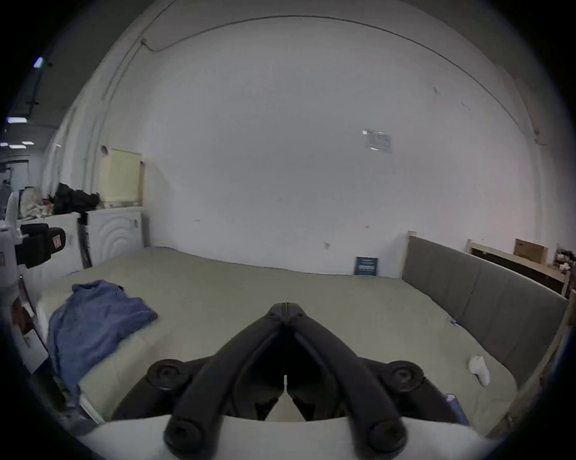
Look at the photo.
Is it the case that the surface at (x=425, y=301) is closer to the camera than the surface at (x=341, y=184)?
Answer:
Yes.
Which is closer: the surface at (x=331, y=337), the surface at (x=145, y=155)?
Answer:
The surface at (x=331, y=337).
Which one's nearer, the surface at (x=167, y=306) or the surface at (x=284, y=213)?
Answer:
The surface at (x=167, y=306).
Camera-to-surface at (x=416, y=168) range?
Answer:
39.8 inches.
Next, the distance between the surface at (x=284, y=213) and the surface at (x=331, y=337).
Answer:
43.1 inches.
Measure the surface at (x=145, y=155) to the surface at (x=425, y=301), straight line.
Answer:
97.0 inches.
